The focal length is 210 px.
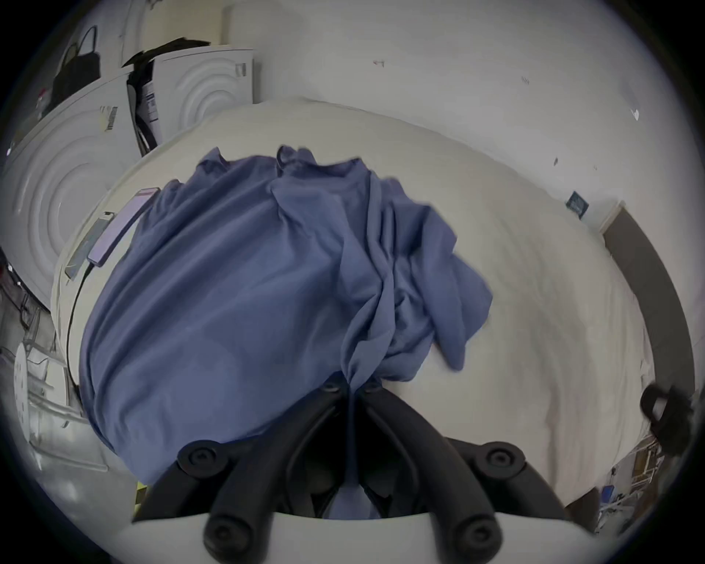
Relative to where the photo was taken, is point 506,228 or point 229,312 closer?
point 229,312

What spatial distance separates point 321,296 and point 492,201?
0.37 meters

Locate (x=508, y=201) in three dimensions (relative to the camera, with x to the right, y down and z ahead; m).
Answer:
(0.340, -0.177, 0.351)

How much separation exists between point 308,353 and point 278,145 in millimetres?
313

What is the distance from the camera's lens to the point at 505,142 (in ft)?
2.21

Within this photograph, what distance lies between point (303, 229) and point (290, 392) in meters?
0.13

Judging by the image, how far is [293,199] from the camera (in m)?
0.17

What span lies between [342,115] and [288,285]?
1.649 feet

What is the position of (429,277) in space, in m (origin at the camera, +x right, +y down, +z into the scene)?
(0.063, -0.005, 0.163)

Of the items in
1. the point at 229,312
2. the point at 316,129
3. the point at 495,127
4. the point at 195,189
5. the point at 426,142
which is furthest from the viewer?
the point at 495,127

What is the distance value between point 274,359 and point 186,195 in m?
0.21

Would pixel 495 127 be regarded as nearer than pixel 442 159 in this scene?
No

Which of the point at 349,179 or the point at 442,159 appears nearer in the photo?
the point at 349,179

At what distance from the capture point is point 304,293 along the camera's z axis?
155 millimetres

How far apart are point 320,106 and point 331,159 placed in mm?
370

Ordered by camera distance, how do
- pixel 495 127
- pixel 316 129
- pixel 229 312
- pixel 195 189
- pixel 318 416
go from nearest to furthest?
pixel 318 416
pixel 229 312
pixel 195 189
pixel 316 129
pixel 495 127

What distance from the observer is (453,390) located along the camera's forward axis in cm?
14.4

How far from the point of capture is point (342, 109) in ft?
1.51

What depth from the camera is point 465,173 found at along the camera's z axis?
36.3 centimetres

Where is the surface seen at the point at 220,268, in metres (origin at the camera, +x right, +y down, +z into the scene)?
(-0.113, -0.012, 0.156)

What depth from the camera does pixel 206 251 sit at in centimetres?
15.2

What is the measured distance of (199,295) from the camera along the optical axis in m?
0.14

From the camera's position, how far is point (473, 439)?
0.12m
